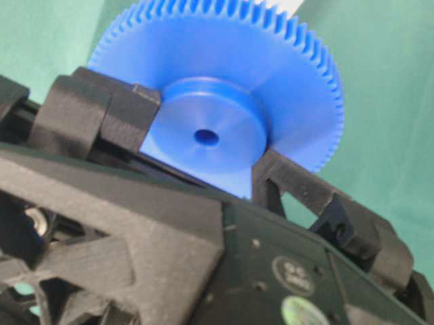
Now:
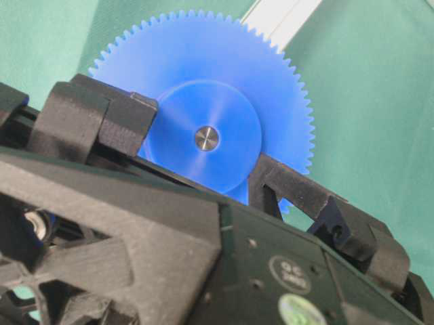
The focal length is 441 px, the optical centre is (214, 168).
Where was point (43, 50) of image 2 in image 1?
[32, 12]
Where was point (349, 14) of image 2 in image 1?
out of view
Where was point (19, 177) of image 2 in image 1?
moved
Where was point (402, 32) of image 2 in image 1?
out of view
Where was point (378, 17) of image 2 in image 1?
out of view
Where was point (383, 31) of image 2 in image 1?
out of view
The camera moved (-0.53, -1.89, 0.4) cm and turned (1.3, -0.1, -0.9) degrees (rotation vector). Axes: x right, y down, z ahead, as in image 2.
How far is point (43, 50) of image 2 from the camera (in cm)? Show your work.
Match in image 1: (32, 12)
Lens distortion: small
Without the rotation = (32, 12) rotated by (-1.3, 0.1, 0.9) degrees = (37, 20)
Shift in y = 20 - 50 = -30 px
Pixels from centre = 20 - 168 = -148 px
Depth = (focal length × move down - pixels from centre × move ahead) / shift = (441 × (-1.89) - (-148) × 0.4) / (-30) = (-833.49 - (-59.2)) / (-30) = -774.29 / (-30) = 25.8 cm
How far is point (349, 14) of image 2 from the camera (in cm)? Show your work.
Match in image 1: out of view, so can't triangulate
Depth ≈ 27.3 cm
